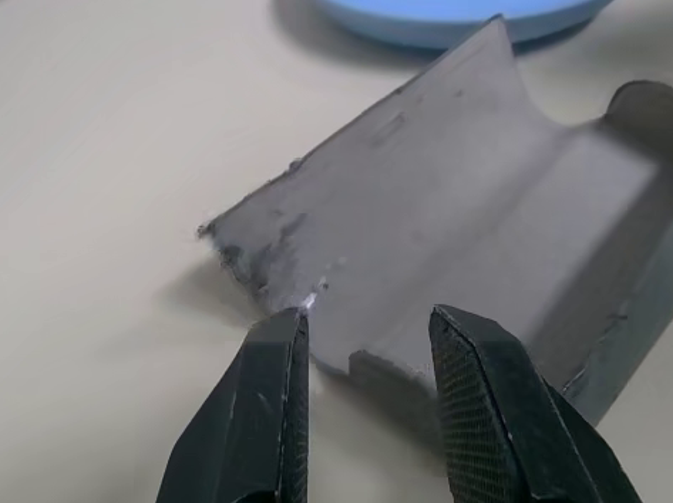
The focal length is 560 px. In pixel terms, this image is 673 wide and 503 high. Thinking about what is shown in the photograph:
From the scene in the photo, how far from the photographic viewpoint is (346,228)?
0.20 metres

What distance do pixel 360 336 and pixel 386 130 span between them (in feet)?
0.26

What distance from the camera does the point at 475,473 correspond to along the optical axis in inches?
2.84

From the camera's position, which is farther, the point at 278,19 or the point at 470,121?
the point at 278,19

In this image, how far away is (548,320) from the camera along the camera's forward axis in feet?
0.58

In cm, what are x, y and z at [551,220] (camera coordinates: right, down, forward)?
(7.8, -1.1, 20.6)

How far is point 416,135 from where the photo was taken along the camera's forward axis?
0.711 ft

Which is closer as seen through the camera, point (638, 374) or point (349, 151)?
point (638, 374)

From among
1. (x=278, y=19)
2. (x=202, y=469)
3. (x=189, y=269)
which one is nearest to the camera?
(x=202, y=469)

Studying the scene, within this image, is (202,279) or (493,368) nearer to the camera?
(493,368)

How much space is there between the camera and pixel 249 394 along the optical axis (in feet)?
0.23

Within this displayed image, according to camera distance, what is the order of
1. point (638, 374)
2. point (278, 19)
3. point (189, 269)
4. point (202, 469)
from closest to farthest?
point (202, 469)
point (638, 374)
point (189, 269)
point (278, 19)

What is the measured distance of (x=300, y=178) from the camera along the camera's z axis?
0.19 meters

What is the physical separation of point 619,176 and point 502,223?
5.1cm

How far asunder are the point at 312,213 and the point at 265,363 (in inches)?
4.83

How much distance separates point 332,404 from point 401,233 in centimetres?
7.0

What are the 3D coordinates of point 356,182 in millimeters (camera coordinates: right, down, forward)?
(7, -25, 203)

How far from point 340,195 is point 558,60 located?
143mm

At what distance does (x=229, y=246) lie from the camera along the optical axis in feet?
0.59

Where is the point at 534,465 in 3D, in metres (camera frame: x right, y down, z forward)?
(0.021, 0.023, 0.060)

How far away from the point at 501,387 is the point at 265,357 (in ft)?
0.10

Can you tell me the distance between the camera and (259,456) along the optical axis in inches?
2.40

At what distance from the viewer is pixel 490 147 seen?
22.9cm
